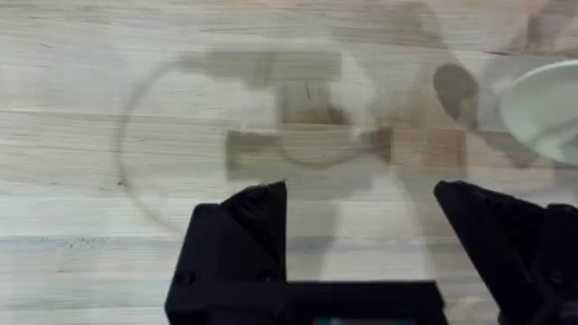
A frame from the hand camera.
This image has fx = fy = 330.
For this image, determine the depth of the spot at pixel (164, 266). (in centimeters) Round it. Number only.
39

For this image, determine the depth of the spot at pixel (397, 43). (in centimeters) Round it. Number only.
37

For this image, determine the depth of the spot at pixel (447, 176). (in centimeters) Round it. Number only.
41

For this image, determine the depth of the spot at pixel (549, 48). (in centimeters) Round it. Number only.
39

